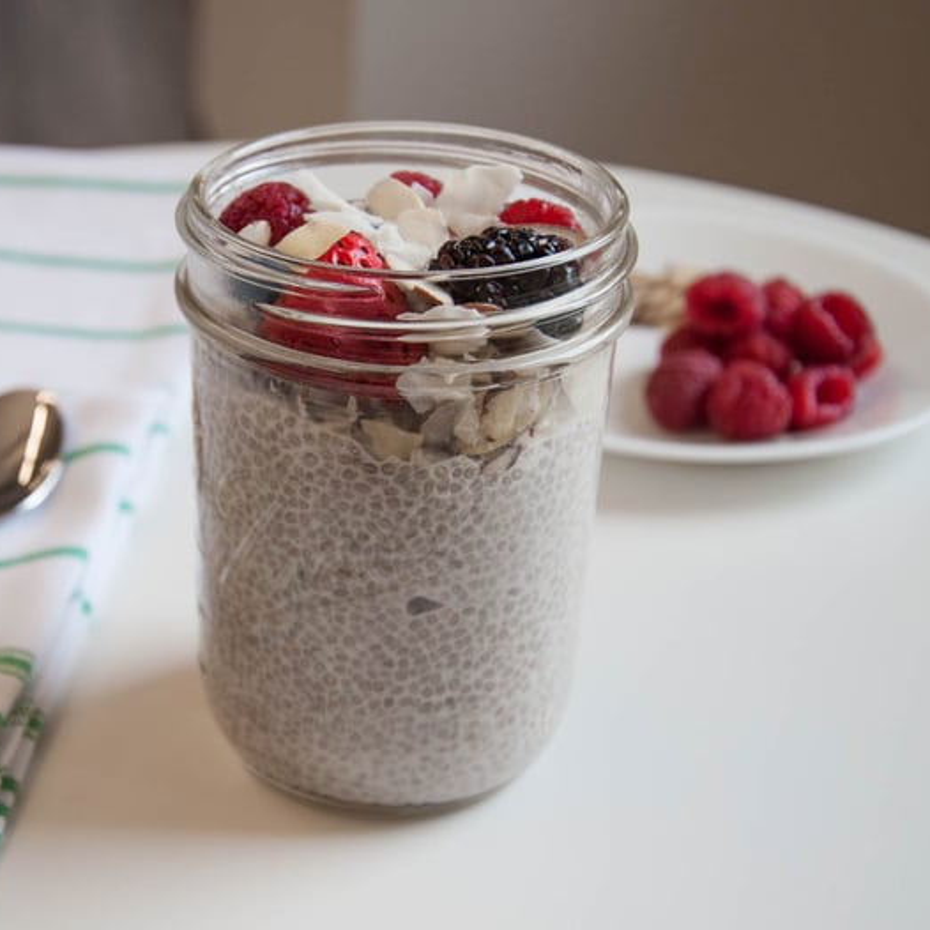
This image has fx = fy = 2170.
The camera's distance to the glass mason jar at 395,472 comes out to 15.1 inches.
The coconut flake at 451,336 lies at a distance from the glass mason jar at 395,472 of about 1.1 inches.
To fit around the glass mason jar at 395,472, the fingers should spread 2.9 inches.
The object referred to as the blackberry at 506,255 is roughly 1.0 inches long.
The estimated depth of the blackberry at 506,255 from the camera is 15.0 inches.
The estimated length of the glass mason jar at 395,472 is 4.9 inches.
